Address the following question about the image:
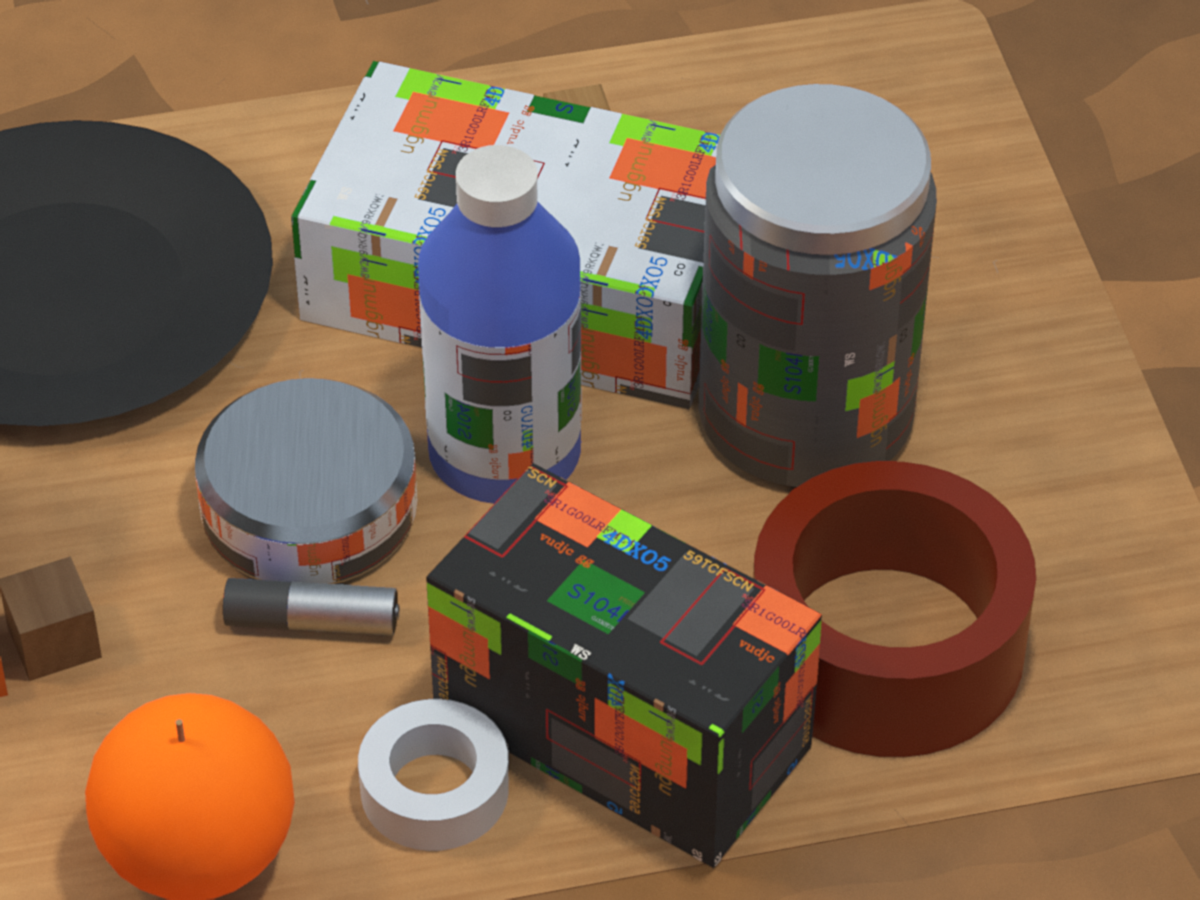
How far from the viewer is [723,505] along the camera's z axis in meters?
1.363

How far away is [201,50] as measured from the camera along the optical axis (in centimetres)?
154.1

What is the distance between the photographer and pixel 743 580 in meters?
1.233

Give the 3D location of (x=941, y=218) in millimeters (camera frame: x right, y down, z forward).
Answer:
(145, -99, 1469)

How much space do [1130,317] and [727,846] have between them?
0.321 meters

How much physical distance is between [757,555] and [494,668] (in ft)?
0.362

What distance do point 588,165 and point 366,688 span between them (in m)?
0.243

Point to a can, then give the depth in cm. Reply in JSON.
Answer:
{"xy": [306, 481], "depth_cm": 132.4}

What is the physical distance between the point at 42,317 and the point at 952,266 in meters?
0.380

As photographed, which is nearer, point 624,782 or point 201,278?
point 624,782

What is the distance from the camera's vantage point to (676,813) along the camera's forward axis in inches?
48.74

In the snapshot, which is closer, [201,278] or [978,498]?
[978,498]

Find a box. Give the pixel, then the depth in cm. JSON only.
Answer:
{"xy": [625, 661], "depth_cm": 120.9}

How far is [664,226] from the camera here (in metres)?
1.379

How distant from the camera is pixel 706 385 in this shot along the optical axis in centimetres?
136.1

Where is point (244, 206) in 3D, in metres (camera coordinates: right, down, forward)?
(-0.149, -0.102, 1.452)

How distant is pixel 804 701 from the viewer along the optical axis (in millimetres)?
1252

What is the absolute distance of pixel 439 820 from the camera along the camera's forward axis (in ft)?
4.066
